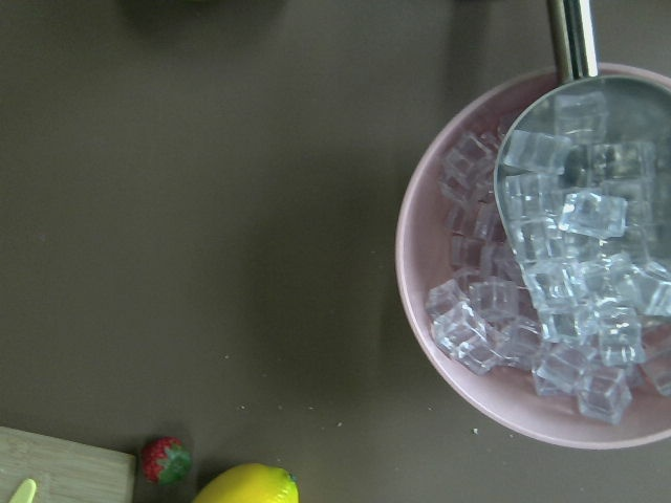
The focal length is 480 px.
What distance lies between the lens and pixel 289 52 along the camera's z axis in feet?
1.20

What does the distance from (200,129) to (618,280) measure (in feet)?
0.98

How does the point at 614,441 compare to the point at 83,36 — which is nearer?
the point at 614,441

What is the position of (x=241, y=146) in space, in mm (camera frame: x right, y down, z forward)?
(-73, -79, 370)

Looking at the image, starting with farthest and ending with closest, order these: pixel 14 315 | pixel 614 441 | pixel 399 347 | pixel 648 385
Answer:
pixel 14 315 → pixel 399 347 → pixel 648 385 → pixel 614 441

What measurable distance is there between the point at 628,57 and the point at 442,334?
245mm

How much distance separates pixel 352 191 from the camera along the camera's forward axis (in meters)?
0.36

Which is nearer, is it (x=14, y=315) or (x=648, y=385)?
(x=648, y=385)

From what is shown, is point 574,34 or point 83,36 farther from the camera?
point 83,36

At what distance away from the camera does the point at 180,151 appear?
1.227 ft

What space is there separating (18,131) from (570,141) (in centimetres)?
40.2

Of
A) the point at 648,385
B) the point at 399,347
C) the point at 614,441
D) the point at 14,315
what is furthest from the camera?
the point at 14,315

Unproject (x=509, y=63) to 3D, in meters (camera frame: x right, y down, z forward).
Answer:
(0.125, -0.136, 0.352)

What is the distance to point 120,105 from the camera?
37.8 cm

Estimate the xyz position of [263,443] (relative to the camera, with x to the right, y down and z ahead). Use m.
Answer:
(-0.056, 0.148, 0.369)

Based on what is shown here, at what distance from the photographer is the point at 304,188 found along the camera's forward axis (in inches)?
14.37

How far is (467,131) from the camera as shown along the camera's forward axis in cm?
28.3

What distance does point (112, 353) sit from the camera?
1.247 ft

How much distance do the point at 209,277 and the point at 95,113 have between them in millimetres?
157

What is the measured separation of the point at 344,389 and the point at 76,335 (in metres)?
0.22

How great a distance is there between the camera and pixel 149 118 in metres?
0.38

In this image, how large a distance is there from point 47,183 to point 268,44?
206 millimetres

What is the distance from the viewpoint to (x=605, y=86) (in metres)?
0.26
